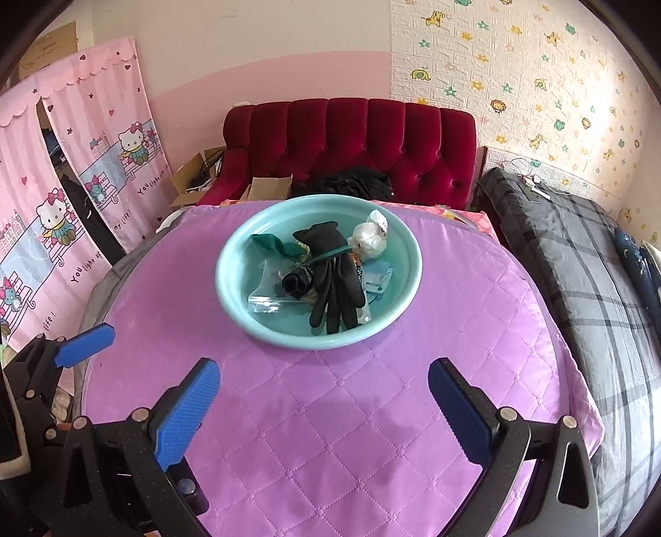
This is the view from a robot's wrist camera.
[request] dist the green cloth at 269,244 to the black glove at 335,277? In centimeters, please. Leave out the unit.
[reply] 11.3
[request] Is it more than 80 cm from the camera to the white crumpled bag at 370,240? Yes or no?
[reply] No
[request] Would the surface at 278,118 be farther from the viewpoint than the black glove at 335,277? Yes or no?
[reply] Yes
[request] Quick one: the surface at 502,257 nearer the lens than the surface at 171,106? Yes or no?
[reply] Yes
